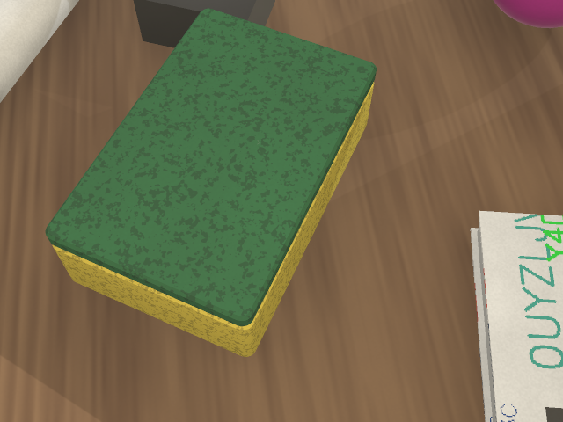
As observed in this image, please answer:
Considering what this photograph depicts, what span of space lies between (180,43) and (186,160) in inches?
1.94

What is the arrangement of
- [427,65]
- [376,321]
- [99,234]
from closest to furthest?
[99,234] < [376,321] < [427,65]

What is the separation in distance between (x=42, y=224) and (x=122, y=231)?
5.3cm

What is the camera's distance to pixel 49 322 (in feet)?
0.740

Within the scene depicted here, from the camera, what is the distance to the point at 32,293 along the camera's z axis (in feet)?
0.756

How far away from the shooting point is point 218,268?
7.84 inches

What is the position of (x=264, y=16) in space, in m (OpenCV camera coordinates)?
(-0.007, -0.079, 0.287)

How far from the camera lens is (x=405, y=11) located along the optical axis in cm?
29.7

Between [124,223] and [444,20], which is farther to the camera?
[444,20]

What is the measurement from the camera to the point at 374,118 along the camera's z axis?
0.268 metres

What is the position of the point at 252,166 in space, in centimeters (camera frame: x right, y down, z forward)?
(-0.9, -1.4, 21.7)

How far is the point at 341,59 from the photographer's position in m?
0.240

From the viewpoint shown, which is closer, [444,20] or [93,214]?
[93,214]

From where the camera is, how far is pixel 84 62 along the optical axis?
28.2cm

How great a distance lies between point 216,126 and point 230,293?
58 mm

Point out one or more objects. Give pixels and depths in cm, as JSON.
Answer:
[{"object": "sponge", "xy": [217, 179], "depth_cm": 21.4}]

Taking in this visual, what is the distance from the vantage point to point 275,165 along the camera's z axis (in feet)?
0.712

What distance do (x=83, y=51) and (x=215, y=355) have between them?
0.141 m
